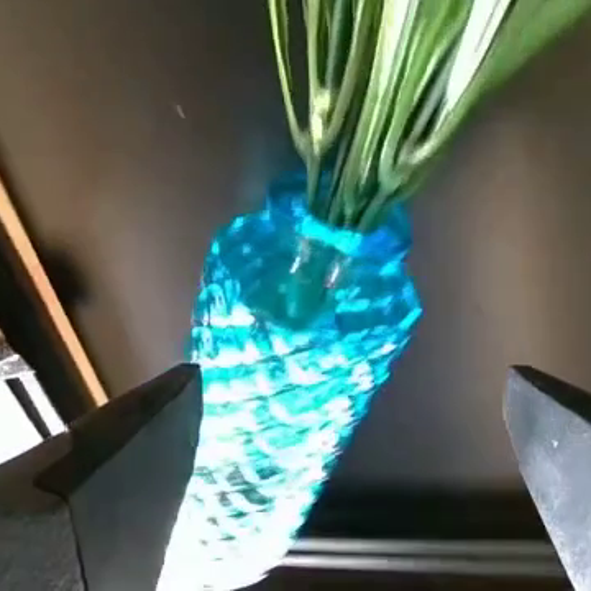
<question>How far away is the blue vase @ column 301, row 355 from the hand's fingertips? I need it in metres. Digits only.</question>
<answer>0.016</answer>
